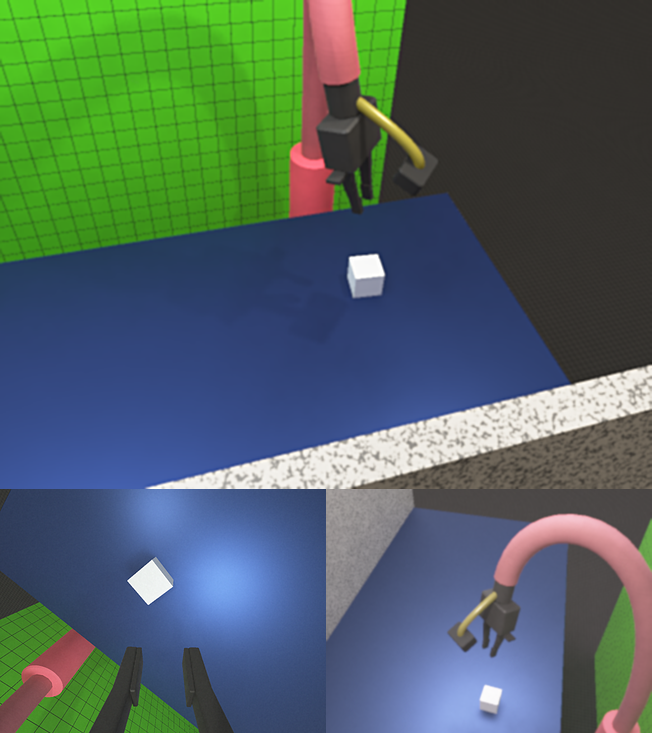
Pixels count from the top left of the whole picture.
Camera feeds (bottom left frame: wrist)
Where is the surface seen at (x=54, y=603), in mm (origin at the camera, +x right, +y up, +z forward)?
(-195, 12, 299)

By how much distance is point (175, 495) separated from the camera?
221 millimetres

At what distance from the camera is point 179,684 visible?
352 millimetres

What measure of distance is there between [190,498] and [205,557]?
80 mm

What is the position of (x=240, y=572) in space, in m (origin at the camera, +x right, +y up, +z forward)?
(0.119, 0.059, 0.254)

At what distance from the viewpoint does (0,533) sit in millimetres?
257

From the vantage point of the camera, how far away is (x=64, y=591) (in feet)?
0.943

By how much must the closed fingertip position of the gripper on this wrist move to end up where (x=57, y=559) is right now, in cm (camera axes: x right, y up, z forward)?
(-17.0, 10.9, 17.2)

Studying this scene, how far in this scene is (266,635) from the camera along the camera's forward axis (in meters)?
0.292

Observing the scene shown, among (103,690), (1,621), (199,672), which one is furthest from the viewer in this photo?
(103,690)

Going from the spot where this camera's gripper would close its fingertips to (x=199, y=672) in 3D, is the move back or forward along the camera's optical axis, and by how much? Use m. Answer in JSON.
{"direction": "back", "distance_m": 0.017}

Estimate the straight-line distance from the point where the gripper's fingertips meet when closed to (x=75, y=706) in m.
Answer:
0.602

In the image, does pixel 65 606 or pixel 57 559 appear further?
pixel 65 606

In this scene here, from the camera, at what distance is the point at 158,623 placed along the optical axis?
0.980 feet

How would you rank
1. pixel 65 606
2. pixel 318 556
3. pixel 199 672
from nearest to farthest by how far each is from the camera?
pixel 199 672
pixel 318 556
pixel 65 606

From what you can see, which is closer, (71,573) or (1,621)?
(71,573)

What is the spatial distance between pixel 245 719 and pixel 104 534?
474 millimetres

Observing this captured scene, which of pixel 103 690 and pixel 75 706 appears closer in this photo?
pixel 75 706

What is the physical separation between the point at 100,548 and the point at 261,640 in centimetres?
31.4

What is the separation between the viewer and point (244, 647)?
305mm

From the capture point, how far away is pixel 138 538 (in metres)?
0.245

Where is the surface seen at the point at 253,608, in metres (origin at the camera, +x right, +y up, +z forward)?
(0.150, 0.005, 0.274)

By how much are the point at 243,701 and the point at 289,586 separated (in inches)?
10.10

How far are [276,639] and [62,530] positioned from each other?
0.394 m

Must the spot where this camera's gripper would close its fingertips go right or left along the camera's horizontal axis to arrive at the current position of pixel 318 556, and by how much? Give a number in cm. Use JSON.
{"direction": "right", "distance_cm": 22.3}

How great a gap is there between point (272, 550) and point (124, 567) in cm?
22.1

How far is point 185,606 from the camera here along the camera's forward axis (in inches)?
11.09
